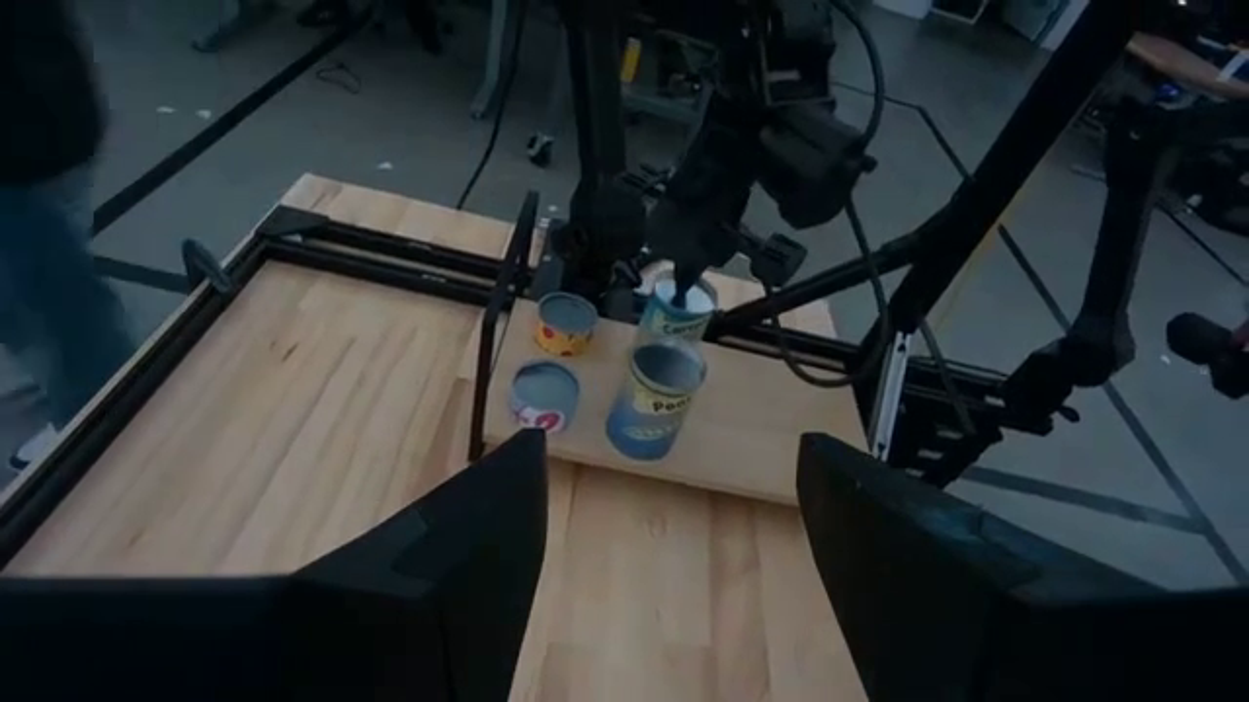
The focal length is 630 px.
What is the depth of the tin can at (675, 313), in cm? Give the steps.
True span ≈ 6.1 cm
Edge pixels: (648, 303), (707, 325)
Span in the image = √((707 - 648)² + (325 - 303)²) = 63 px
Distance from the camera = focal length · true span / span in the image = 630 · 6.1 / 63 = 61.0 cm
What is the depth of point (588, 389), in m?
0.636
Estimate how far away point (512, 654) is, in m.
0.085
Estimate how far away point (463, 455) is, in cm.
59.9
